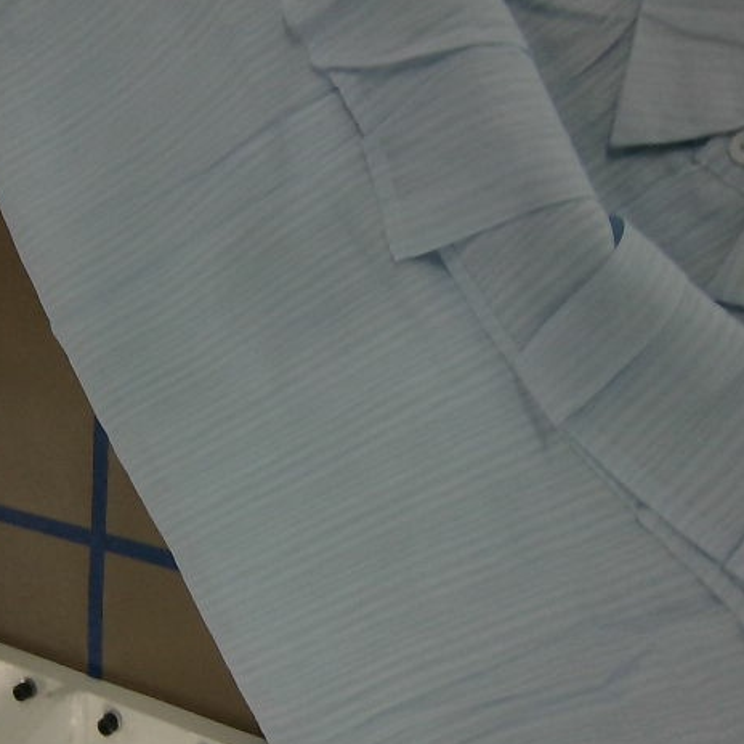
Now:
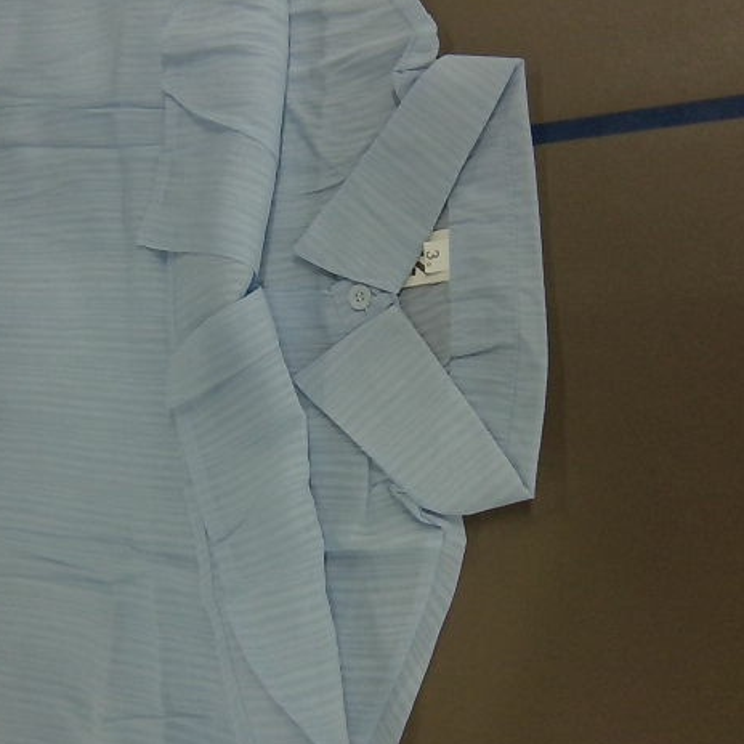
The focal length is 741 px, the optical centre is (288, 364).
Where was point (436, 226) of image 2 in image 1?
out of view
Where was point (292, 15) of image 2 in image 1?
out of view
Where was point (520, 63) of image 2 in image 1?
out of view
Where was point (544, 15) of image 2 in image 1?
out of view
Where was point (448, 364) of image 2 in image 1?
out of view
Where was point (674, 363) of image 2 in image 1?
out of view
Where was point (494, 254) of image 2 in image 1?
out of view
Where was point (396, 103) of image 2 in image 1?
out of view
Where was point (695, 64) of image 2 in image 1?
out of view
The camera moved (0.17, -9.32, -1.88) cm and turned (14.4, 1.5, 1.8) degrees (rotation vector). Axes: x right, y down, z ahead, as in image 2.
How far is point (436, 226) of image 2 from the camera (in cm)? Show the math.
Match in image 1: out of view, so can't triangulate
Estimated depth ≈ 35.1 cm
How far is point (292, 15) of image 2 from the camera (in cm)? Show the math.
Match in image 1: out of view, so can't triangulate
Estimated depth ≈ 39.9 cm
